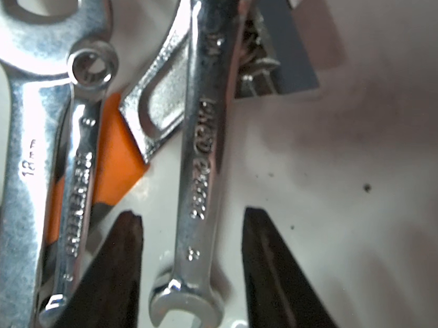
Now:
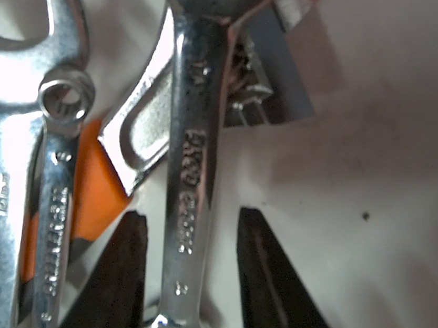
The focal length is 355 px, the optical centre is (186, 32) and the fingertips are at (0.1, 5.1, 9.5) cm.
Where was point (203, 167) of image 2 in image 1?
[215, 135]
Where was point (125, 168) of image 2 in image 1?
[143, 137]
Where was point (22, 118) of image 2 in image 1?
[52, 85]
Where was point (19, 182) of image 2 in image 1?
[46, 147]
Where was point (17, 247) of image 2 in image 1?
[43, 209]
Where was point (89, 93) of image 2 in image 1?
[113, 63]
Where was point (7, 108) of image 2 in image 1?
[38, 77]
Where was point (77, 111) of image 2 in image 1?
[103, 77]
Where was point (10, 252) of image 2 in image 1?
[37, 213]
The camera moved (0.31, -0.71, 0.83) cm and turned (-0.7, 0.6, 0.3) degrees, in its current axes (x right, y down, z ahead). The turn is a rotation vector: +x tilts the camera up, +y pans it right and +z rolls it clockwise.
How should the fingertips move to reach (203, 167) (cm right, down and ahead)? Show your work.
Same point in image 1: (215, 135)
Lens distortion: small
With the camera's turn undone = (215, 135) rotated by (0.7, -0.6, -0.3) degrees = (212, 130)
Disparity in y = 130 − 167 = -37 px
Pixels from centre = 130 − 32 = 98 px
Depth = (focal length × move down − pixels from centre × move ahead) ÷ disparity = (355 × (-0.71) − 98 × 0.83) ÷ (-37) = (-252.05 − 81.34) ÷ (-37) = -333.39 ÷ (-37) = 9.0 cm
Right of the camera ≈ 0.4 cm
Down from the camera ≈ 3.2 cm
From the fingertips = (right, down, depth) − fingertips = (0.4, 3.2, 9.0) − (0.1, 5.1, 9.5) = (0.3, -1.9, -0.5) cm
Between the fingers? no
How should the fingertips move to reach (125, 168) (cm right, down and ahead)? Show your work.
Same point in image 1: (143, 137)
Lens distortion: small
With the camera's turn undone = (143, 137) rotated by (0.7, -0.6, -0.3) degrees = (140, 133)
Disparity in y = 133 − 168 = -35 px
Pixels from centre = 133 − 32 = 101 px
Depth = (focal length × move down − pixels from centre × move ahead) ÷ disparity = (355 × (-0.71) − 101 × 0.83) ÷ (-35) = (-252.05 − 83.83) ÷ (-35) = -335.88 ÷ (-35) = 9.6 cm
Right of the camera ≈ -1.7 cm
Down from the camera ≈ 3.4 cm
From the fingertips = (right, down, depth) − fingertips = (-1.7, 3.4, 9.6) − (0.1, 5.1, 9.5) = (-1.8, -1.7, 0.1) cm
Between the fingers? maybe
